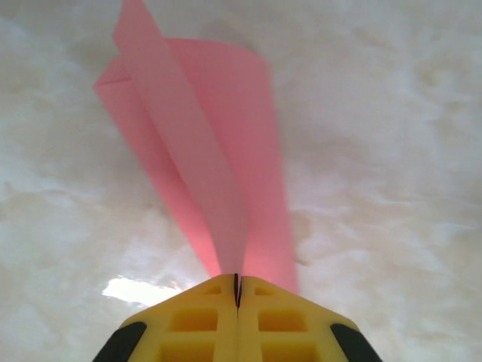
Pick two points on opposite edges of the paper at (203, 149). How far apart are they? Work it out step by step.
Actual span ~ 6.6 cm
Edge pixels: (152, 181), (272, 108)
Apparent span = sqrt((272 - 152)**2 + (181 - 108)**2) = 140 px
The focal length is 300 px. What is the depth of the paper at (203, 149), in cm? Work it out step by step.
Distance from the camera = focal length * actual span / apparent span = 300 * 6.6 / 140 = 14.1 cm
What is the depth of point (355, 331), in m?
0.06
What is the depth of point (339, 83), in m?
0.14
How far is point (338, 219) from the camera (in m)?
0.15
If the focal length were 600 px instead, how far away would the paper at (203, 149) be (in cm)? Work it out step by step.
Distance from the camera = focal length * actual span / apparent span = 600 * 6.6 / 140 = 28.3 cm
